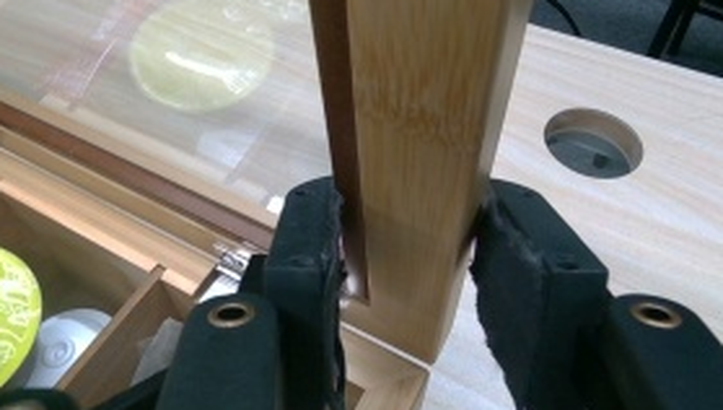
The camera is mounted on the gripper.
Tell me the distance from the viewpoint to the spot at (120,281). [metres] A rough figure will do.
~0.18 m

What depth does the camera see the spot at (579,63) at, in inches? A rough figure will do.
~13 in

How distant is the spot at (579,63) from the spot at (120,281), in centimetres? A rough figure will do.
~28 cm

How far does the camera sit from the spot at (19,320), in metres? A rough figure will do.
~0.15 m

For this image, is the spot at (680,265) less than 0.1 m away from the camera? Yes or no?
No

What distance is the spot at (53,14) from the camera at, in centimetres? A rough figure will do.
~36 cm

